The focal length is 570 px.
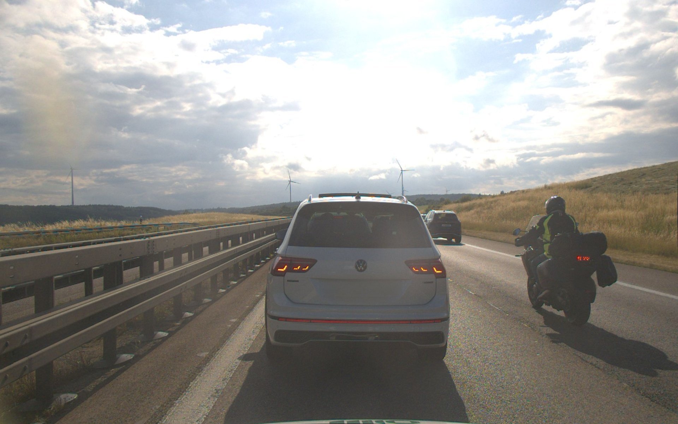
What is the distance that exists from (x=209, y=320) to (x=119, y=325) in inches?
114

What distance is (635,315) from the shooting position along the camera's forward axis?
28.2 ft

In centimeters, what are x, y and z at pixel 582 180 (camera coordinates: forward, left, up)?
(7768, -3242, 361)

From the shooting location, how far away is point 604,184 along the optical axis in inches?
3035

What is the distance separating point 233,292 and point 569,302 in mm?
6291

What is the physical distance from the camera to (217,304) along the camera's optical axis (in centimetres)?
974

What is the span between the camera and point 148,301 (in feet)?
20.3

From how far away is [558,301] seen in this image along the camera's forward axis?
7868 millimetres

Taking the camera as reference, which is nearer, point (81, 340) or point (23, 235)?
point (81, 340)

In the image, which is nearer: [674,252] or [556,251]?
[556,251]

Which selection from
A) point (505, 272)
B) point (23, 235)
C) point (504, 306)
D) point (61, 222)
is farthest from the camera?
point (61, 222)

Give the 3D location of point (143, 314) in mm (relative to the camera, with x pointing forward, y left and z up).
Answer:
(5840, 2064, -1030)

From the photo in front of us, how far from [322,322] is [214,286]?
703cm

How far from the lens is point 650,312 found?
9.00 m

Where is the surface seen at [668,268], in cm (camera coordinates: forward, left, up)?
(1664, -947, -165)

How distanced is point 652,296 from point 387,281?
797cm

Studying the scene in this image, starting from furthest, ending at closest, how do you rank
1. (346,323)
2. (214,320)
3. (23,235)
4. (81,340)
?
(23,235) > (214,320) > (346,323) > (81,340)

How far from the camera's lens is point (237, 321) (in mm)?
7908

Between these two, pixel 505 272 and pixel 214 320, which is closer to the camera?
pixel 214 320

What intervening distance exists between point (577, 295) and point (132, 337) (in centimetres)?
603

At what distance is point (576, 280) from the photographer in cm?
726

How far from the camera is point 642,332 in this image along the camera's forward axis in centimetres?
735

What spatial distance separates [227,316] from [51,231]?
2809 centimetres
